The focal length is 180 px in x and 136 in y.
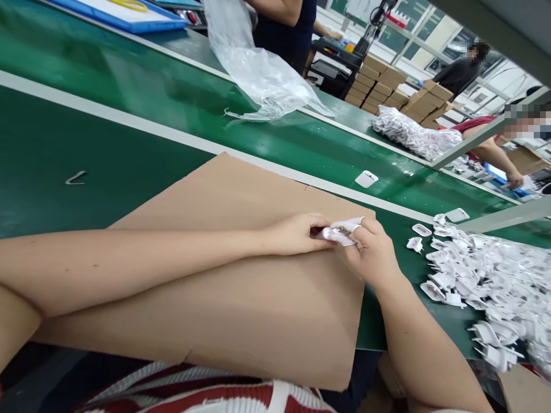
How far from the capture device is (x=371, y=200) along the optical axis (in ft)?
1.346

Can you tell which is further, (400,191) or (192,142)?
(400,191)

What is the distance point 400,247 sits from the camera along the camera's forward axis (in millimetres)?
353

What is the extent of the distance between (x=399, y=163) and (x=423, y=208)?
0.444 m

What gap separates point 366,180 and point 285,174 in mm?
214

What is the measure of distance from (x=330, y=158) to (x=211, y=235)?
449mm

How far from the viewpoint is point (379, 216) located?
15.71 inches

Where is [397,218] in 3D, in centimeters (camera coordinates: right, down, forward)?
(30.8, 4.1, 39.6)

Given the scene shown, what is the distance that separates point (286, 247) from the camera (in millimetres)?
252

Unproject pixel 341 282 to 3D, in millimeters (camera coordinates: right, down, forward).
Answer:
(108, 168, 276)

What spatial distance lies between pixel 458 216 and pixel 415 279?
0.339 meters

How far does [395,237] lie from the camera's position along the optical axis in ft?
1.215

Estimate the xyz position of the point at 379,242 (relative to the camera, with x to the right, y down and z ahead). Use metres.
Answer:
(0.134, 0.063, 0.207)

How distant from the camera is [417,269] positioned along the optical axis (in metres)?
0.317

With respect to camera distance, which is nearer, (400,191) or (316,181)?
(316,181)

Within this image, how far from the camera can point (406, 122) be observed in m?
0.634

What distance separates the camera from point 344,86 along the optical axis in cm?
221.5

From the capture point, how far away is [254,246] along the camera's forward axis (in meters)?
0.244

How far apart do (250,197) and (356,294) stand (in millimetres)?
294

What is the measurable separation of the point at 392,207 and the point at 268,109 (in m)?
0.530
